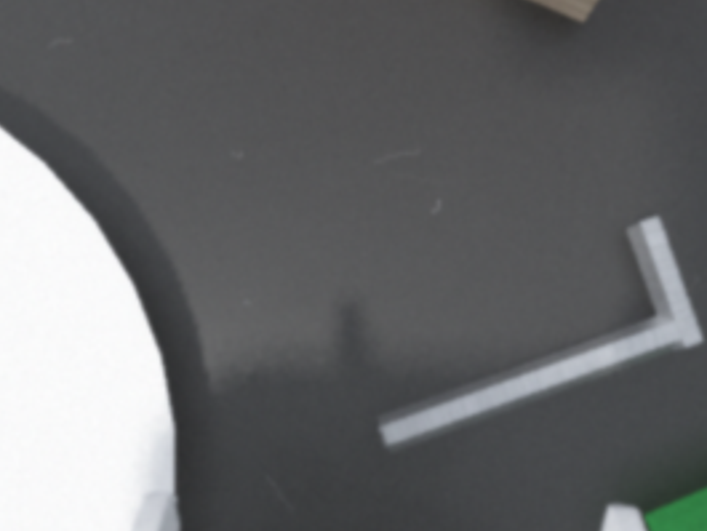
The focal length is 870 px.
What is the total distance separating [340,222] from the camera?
0.627 ft

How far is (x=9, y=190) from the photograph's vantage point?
0.17 m

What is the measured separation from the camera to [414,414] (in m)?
0.18

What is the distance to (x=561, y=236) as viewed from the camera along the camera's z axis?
19.2 cm

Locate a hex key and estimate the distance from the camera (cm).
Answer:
[569,361], 18.1 cm

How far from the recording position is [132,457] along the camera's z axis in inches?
6.54

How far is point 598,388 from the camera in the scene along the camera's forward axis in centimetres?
18.7

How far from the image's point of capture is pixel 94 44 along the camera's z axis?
0.20 metres

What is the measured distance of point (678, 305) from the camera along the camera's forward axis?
0.18 meters

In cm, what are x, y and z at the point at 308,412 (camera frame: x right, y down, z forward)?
(-1.0, 3.2, 18.5)
